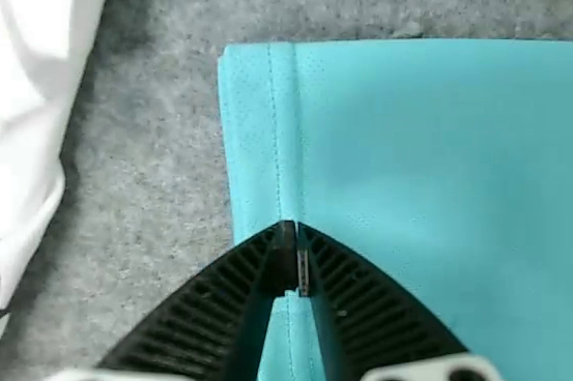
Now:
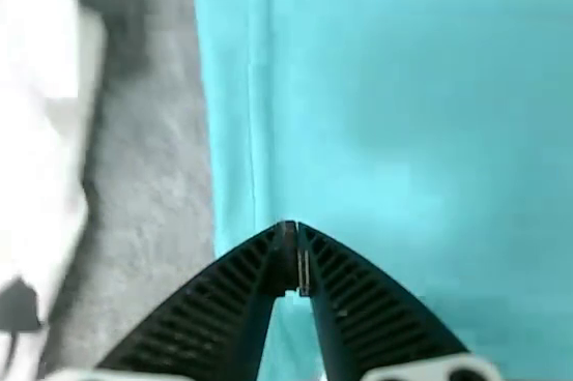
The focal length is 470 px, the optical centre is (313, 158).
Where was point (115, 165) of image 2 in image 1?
[101, 143]
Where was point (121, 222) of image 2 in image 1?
[101, 206]
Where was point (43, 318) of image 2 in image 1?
[5, 303]
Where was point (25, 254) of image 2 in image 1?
out of view
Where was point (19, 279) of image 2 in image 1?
out of view
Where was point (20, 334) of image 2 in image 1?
out of view
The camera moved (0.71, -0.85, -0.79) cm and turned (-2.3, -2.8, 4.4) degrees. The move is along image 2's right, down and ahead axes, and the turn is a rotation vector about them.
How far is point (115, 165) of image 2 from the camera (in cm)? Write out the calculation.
In image 1: (101, 143)
Lens distortion: small
Without the rotation = (101, 143) rotated by (2.3, 2.8, -4.4) degrees = (127, 140)
Disparity in y = 140 - 165 = -25 px
Pixels from centre = 140 - 158 = -18 px
Depth = (focal length * move down - pixels from centre * move ahead) / disparity = (470 * (-0.85) - (-18) * (-0.79)) / (-25) = (-399.5 - 14.22) / (-25) = -413.72 / (-25) = 16.5 cm
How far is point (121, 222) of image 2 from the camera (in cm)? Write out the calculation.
In image 1: (101, 206)
Lens distortion: small
Without the rotation = (101, 206) rotated by (2.3, 2.8, -4.4) degrees = (132, 201)
Disparity in y = 201 - 222 = -21 px
Pixels from centre = 201 - 158 = 43 px
Depth = (focal length * move down - pixels from centre * move ahead) / disparity = (470 * (-0.85) - 43 * (-0.79)) / (-21) = (-399.5 - (-33.97)) / (-21) = -365.53 / (-21) = 17.4 cm
